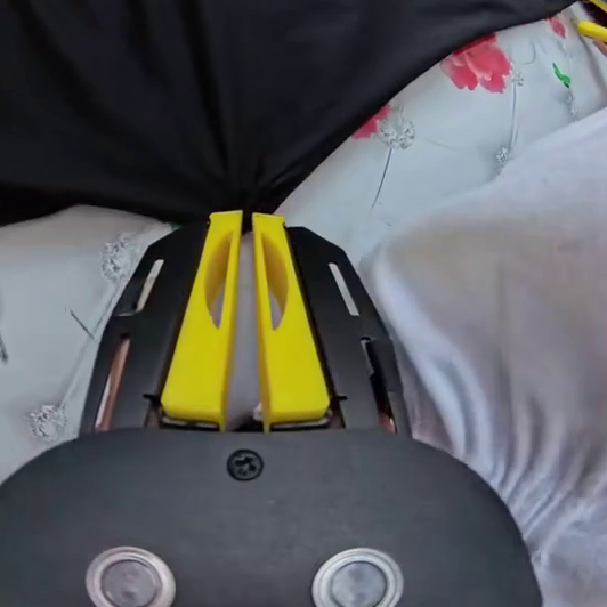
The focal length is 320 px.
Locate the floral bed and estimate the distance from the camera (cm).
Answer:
(66,355), 14.0 cm

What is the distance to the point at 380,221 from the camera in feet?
0.596

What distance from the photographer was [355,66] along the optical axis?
0.170m

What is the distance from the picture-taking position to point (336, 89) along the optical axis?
168 millimetres

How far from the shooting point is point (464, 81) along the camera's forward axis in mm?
201

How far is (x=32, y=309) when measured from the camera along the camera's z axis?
0.438ft

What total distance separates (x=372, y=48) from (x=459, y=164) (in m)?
0.102

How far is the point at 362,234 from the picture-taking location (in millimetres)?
179

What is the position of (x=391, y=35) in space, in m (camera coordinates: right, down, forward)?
(0.075, -0.188, 0.177)

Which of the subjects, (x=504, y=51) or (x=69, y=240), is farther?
(x=504, y=51)

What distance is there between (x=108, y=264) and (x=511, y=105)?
332 millimetres

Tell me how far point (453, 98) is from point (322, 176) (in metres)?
0.134

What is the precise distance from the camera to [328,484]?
0.054 metres

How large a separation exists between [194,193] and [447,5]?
0.279 m

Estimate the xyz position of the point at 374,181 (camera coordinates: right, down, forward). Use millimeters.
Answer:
(44, -70, 180)

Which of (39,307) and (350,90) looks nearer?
(39,307)

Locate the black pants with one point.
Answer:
[158, 58]

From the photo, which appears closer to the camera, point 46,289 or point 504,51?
point 46,289

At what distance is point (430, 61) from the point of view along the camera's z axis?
0.189 metres
